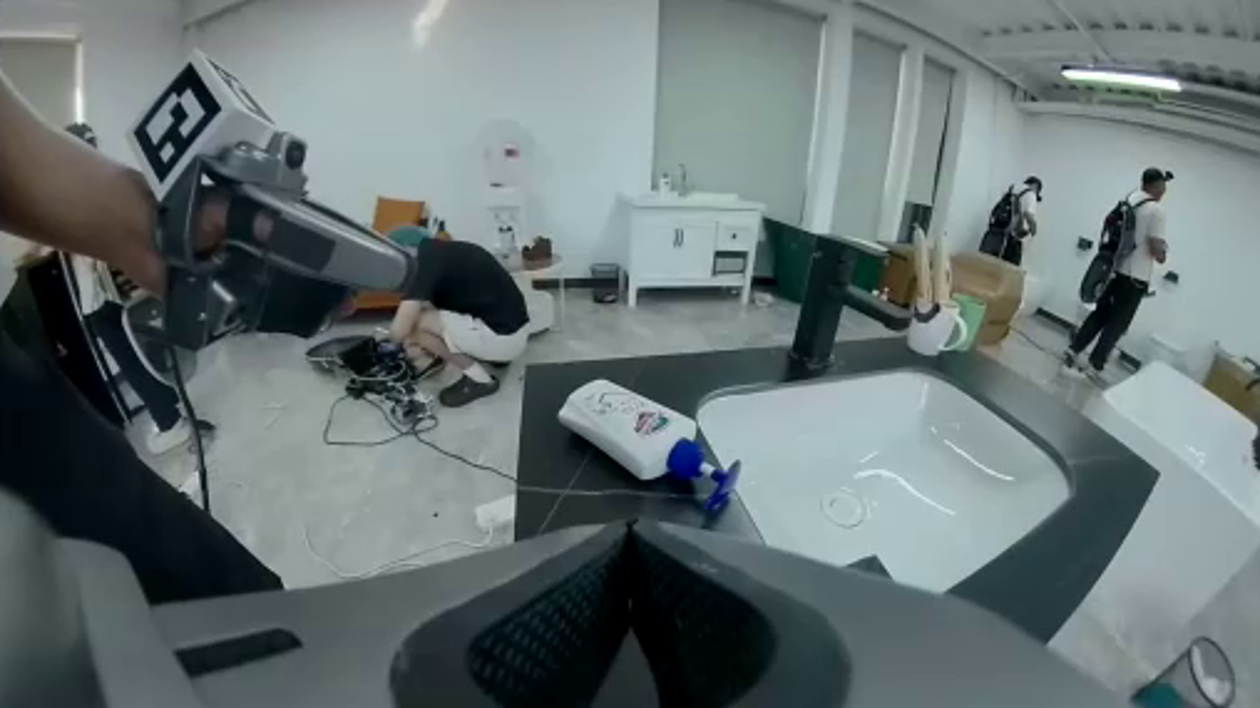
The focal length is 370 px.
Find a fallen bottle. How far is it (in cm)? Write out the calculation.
Pixel: (627, 423)
Opposite edges: (633, 476), (668, 407)
Size in pixels = sqrt((668 - 633)**2 + (476 - 407)**2) = 77 px
True size ~ 6.8 cm
Depth = focal length * true size / size in pixels = 370 * 6.8 / 77 = 32.7 cm
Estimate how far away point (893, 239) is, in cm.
354.5
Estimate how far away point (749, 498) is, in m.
0.45
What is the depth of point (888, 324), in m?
0.38
